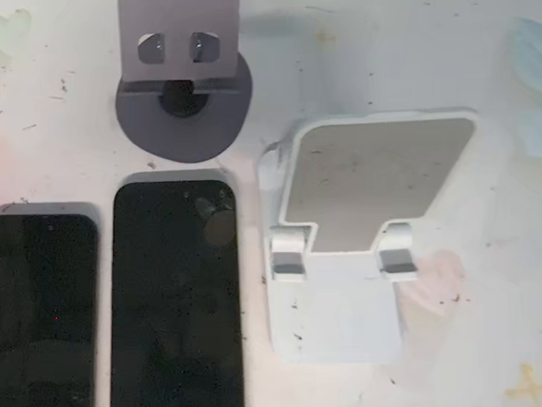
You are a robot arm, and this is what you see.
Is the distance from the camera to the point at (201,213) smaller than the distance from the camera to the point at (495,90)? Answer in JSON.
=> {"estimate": true}
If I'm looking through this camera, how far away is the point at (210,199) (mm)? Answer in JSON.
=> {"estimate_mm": 298}
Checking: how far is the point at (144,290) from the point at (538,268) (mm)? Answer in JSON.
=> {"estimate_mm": 215}
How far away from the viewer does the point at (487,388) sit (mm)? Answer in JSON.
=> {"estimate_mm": 310}
